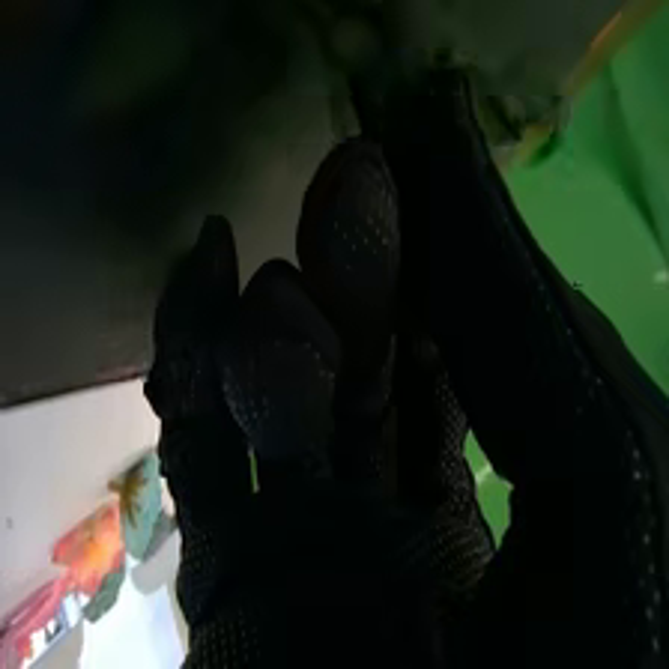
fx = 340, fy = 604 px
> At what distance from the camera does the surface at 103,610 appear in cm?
33.0 cm
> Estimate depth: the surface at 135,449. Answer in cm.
20.1 cm
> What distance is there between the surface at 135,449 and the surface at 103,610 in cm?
20.6 cm
